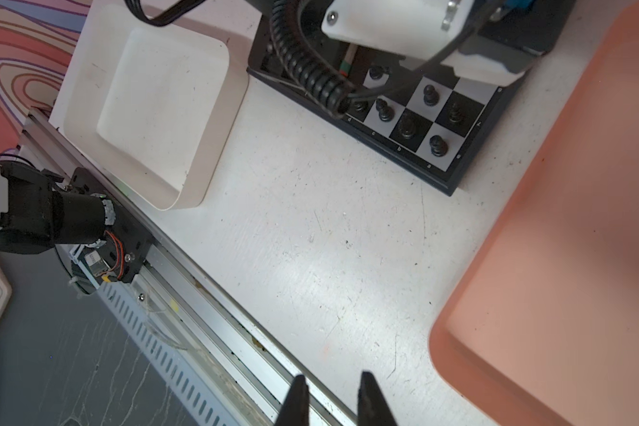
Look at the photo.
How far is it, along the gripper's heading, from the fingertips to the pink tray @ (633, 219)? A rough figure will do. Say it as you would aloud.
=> thirteen centimetres
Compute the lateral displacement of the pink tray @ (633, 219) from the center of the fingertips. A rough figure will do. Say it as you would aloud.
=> right: twenty-one centimetres
